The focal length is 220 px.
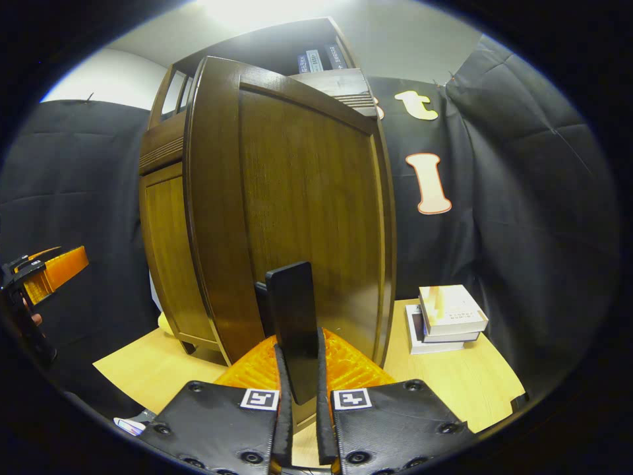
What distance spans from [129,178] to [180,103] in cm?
83.1

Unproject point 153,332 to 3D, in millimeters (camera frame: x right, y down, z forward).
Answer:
(-675, 447, 604)

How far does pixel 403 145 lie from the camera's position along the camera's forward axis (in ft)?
2.985

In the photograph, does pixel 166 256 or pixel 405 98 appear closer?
pixel 166 256

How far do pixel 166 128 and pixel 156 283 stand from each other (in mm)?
460

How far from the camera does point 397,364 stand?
468mm

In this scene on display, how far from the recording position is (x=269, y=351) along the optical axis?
103 mm

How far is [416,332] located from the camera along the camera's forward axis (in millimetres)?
567

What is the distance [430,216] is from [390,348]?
2.297 feet

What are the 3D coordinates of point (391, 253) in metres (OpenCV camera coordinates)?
(0.121, 0.028, 0.326)

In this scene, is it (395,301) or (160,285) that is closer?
(160,285)

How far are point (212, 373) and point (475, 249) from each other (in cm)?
123.9

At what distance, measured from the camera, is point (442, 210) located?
0.897 m

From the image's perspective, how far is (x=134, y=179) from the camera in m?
0.935

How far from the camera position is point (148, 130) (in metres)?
0.370

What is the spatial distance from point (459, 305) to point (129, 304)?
152.9 centimetres

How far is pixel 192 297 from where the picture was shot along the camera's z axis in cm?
41.7

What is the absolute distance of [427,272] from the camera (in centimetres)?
97.2

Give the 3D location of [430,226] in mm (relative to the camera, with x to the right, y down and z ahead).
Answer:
(558, -62, 926)

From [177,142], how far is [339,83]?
0.375m

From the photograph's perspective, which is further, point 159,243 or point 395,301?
point 395,301
